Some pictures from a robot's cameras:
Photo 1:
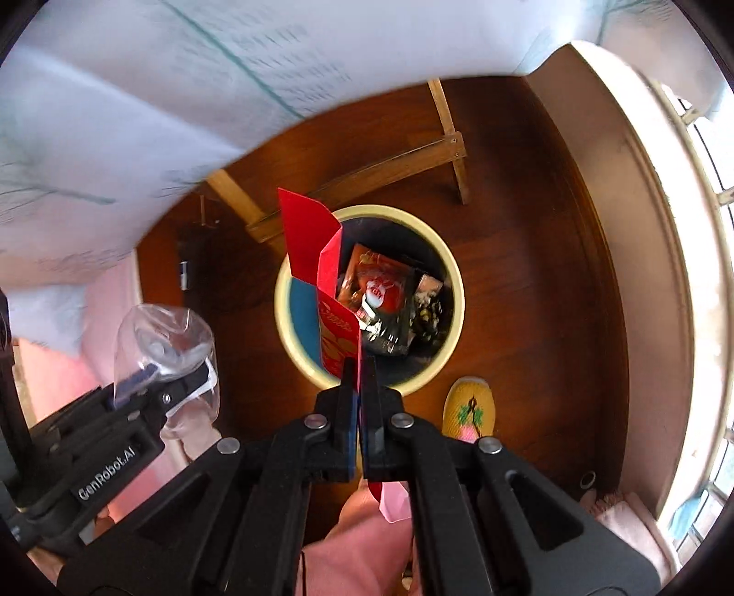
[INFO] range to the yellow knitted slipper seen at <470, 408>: 50.9 cm.
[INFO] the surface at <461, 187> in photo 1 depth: 54.4 cm.
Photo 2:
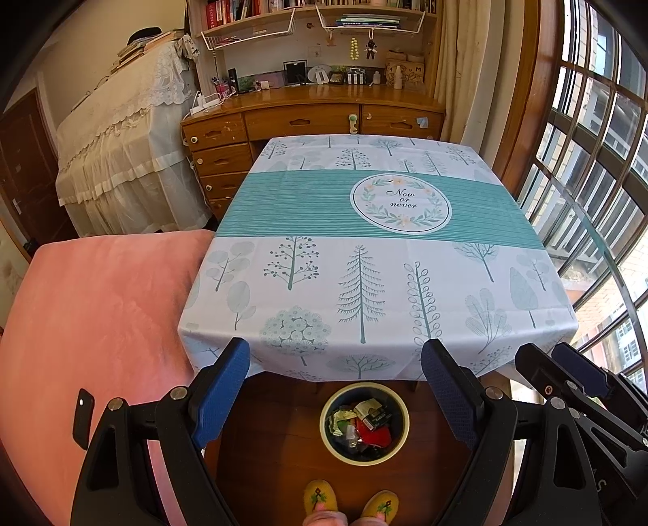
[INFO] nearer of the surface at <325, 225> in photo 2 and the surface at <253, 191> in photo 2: The surface at <325, 225> in photo 2.
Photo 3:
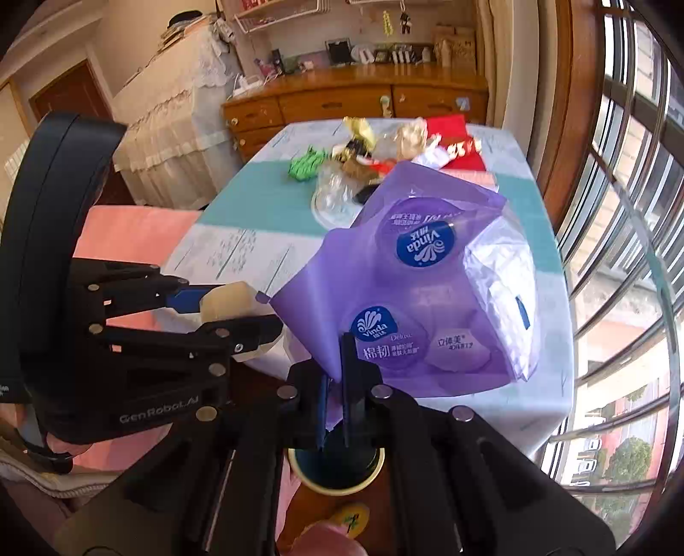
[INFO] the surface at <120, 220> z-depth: 97.6 cm.
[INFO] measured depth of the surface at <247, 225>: 45.3 cm.
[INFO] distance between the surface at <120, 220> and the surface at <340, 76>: 121.0 cm.
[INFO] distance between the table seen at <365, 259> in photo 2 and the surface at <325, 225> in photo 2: 10.1 cm.
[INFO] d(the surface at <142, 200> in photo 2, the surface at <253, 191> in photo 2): 119.2 cm.
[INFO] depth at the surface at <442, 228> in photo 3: 10.9 cm.
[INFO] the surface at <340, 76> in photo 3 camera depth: 89.6 cm.
